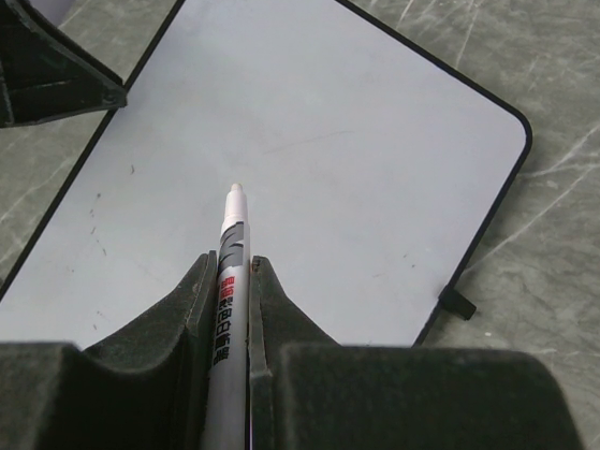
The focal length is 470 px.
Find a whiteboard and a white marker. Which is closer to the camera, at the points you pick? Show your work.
Whiteboard: at (290, 102), depth ≈ 35.9 cm
White marker: at (223, 437), depth ≈ 8.1 cm
Comparison: 8.1 < 35.9
Closer: white marker
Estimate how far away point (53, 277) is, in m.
0.345
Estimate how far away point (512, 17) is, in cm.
44.3
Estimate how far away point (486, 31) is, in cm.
44.9
